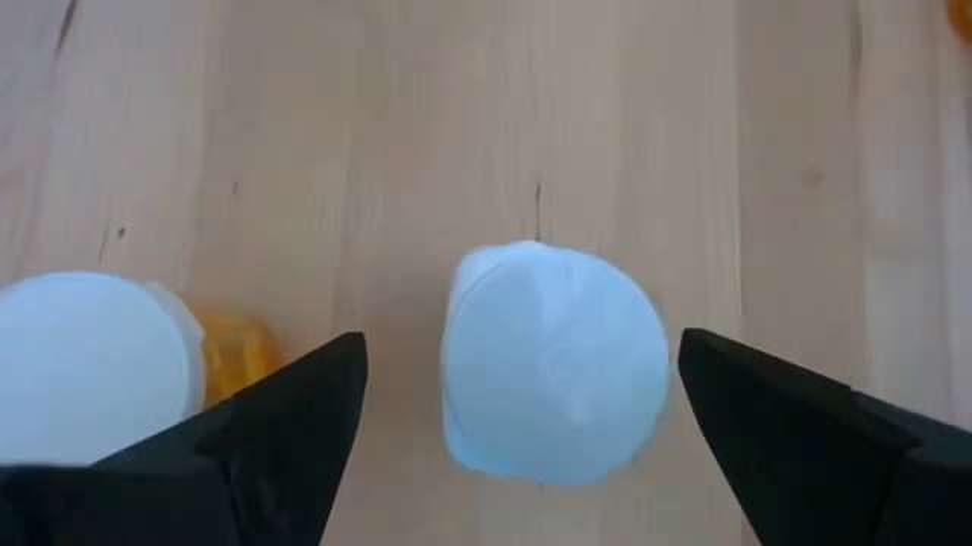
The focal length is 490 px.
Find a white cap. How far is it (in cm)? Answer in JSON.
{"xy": [555, 346], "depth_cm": 8.1}
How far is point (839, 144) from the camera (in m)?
0.18
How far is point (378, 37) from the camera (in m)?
0.18
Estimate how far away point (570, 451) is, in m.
0.08
